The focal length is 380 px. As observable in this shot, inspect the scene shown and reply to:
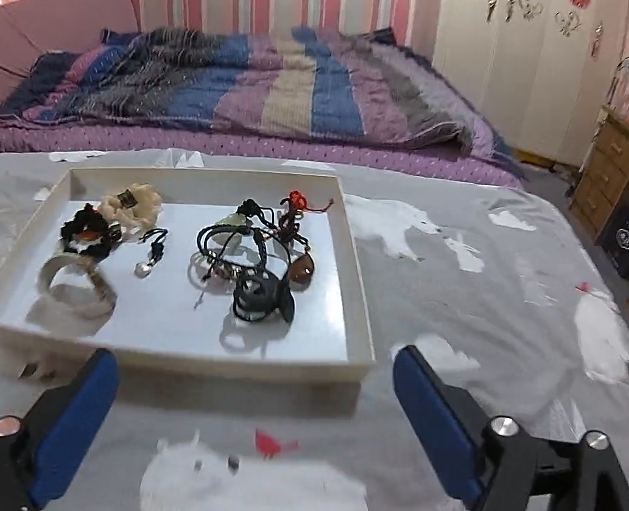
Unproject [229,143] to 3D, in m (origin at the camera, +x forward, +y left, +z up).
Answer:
(1.084, 0.253, 0.340)

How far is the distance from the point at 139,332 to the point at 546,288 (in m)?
0.428

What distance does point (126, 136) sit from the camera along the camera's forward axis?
107.1cm

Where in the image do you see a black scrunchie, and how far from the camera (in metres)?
[88,228], 0.340 metres

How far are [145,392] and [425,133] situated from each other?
3.607 feet

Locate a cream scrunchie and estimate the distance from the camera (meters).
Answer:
(131,201), 0.371 meters

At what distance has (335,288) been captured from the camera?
34.4 centimetres

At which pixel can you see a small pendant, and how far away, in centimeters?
(149,264), 32.7 centimeters

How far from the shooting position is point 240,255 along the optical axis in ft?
1.170

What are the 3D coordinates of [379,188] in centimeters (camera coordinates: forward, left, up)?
(47.7, -8.6, 8.6)

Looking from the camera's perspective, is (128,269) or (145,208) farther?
(145,208)

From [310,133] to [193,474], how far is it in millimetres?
1040

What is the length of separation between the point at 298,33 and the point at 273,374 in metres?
2.553

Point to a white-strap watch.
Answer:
(79, 286)

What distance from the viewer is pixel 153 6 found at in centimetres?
227.0

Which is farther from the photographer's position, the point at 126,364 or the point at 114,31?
the point at 114,31

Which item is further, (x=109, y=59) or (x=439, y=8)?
(x=439, y=8)

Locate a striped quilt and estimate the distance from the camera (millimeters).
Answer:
(240,88), 1298 millimeters

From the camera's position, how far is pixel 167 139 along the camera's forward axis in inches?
42.27

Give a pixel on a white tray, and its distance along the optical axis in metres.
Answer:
(167, 359), 0.237 metres

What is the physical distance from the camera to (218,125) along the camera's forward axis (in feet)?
3.610

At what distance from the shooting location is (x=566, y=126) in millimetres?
2271

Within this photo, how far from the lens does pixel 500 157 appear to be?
1144mm
